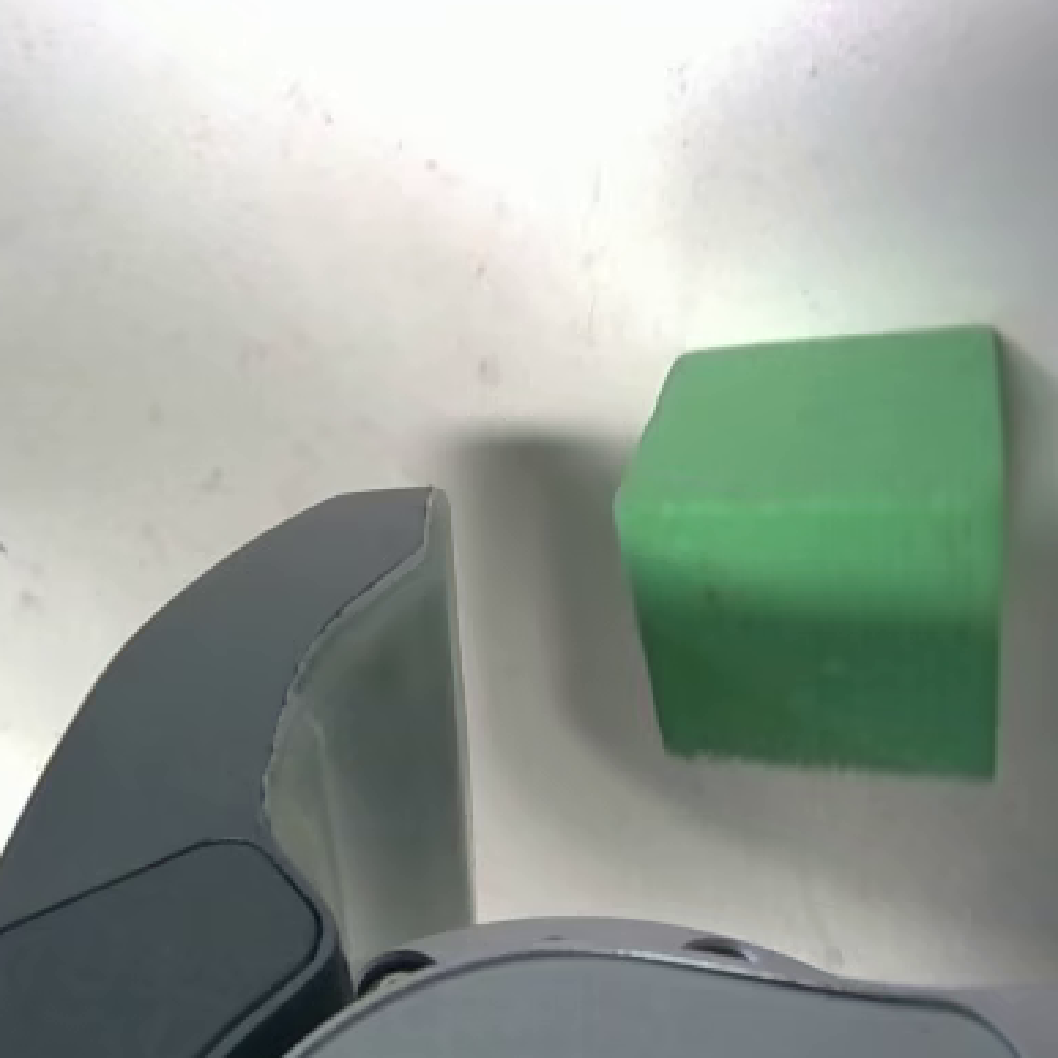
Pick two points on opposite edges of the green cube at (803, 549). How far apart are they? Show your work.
True size ≈ 3.5 cm
Edge pixels: (620, 545), (1006, 555)
Size in pixels = √((1006 - 620)² + (555 - 545)²) = 386 px
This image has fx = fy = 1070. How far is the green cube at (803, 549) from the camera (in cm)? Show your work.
Distance = focal length × true size / size in pixels = 1070 × 3.5 / 386 = 9.7 cm
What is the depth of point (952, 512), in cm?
9.7
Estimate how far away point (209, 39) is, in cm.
14.3
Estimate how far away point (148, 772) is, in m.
0.082
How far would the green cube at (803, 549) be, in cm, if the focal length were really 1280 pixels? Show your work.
Distance = focal length × true size / size in pixels = 1280 × 3.5 / 386 = 11.6 cm
